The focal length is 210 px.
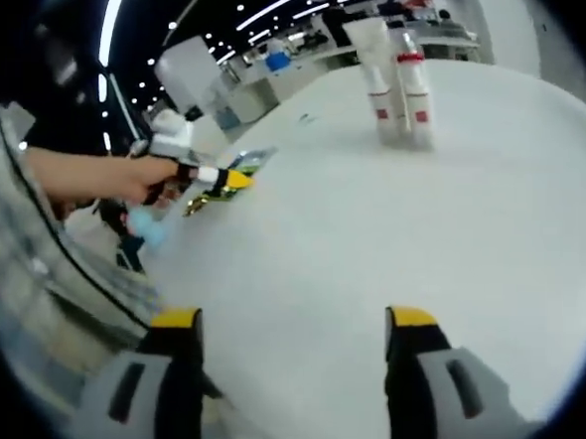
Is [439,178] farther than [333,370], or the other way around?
[439,178]

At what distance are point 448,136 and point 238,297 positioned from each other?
1.158ft

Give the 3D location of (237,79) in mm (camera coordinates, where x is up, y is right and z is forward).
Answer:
(2572, -1020, 3117)

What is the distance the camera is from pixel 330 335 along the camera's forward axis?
0.14 meters

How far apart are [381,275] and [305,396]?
0.12 metres

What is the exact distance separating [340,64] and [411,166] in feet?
9.76

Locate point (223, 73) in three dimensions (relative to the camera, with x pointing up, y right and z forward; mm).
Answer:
(2631, -1254, 2943)

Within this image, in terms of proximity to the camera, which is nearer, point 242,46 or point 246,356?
point 246,356

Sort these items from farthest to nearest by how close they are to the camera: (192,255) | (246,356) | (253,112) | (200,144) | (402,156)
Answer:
(253,112) → (200,144) → (192,255) → (402,156) → (246,356)

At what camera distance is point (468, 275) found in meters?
0.12

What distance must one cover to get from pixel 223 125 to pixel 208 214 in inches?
164.64

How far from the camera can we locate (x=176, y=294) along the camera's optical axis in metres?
0.25

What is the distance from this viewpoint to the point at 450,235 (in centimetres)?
14.8

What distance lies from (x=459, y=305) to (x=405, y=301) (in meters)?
0.05

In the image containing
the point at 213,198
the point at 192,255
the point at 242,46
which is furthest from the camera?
the point at 242,46

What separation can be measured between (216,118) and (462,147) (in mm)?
4489

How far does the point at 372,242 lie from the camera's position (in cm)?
18.3

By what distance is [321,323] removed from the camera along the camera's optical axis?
15.4 centimetres

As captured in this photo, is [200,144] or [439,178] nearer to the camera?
[439,178]

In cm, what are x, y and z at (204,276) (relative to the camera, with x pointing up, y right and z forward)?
(-7.5, -11.7, 25.0)

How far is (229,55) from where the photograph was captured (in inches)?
157.14

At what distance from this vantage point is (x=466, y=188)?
166 mm

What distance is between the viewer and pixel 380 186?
0.22 metres
